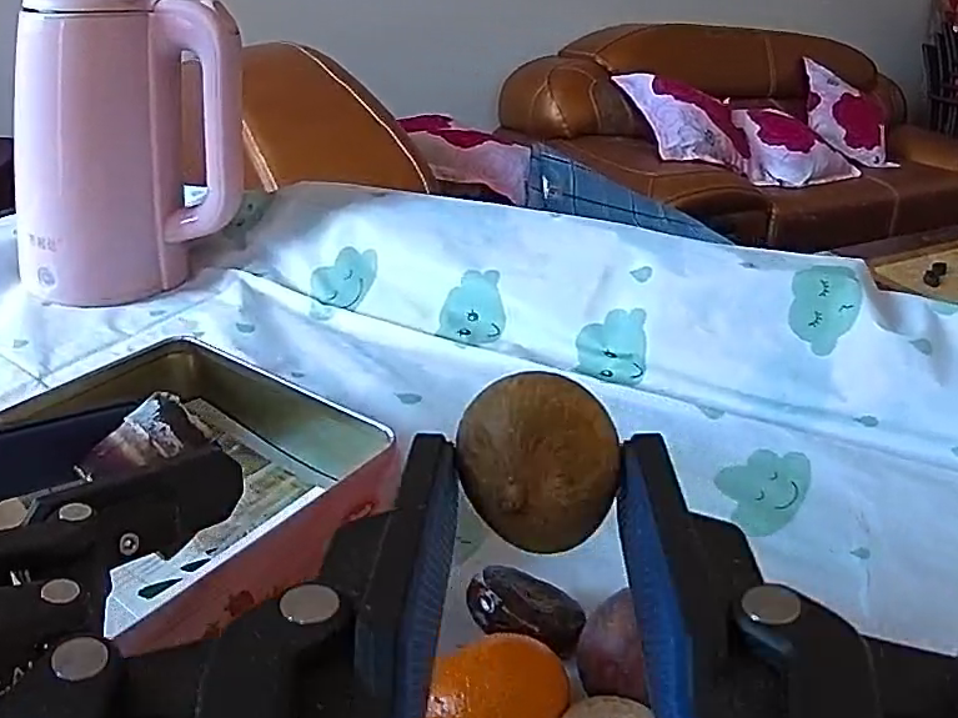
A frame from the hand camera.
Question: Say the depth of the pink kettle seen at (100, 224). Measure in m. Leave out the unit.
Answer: 0.468

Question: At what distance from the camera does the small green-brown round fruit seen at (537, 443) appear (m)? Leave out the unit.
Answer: 0.112

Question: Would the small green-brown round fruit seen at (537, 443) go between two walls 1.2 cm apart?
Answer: Nope

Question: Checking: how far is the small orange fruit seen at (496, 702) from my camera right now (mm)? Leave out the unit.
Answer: 184

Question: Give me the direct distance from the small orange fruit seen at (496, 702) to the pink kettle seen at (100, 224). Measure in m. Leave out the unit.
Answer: 0.428

